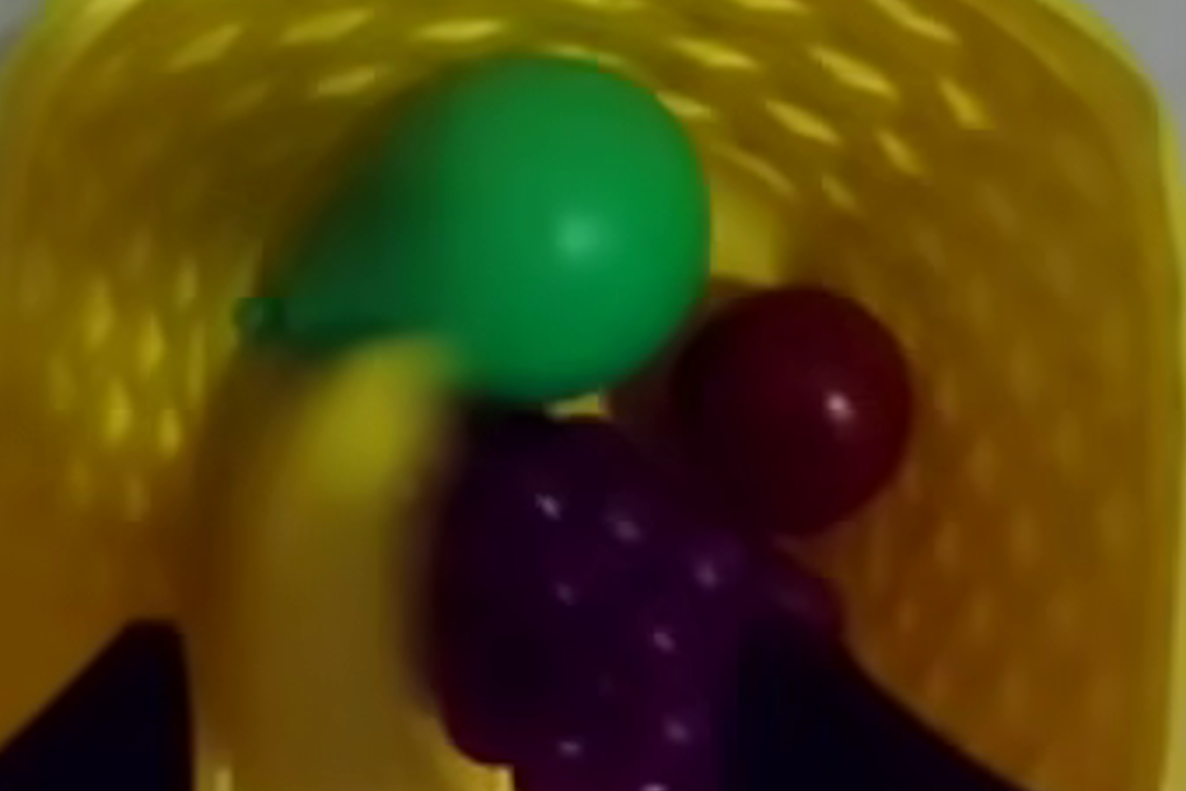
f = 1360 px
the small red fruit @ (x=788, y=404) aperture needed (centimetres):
4.9
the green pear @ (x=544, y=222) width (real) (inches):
3.0
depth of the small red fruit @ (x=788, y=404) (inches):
10.5
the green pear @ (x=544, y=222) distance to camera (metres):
0.256
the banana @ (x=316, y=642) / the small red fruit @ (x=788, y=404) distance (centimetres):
10.5
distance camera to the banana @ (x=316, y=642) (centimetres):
25.2
